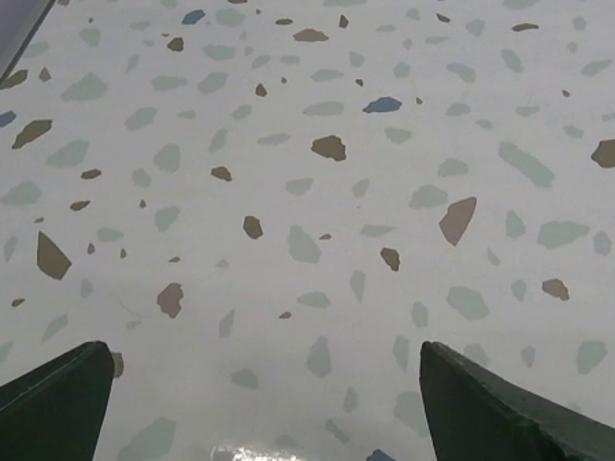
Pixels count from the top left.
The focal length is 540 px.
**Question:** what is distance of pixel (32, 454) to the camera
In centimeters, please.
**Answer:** 9.8

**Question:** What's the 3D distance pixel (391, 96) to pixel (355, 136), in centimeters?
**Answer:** 3.3

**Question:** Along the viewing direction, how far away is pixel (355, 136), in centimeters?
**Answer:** 27.5

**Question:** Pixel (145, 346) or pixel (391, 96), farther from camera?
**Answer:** pixel (391, 96)

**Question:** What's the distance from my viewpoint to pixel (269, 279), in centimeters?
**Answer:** 23.4

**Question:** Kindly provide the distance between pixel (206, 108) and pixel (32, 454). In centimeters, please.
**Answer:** 22.9

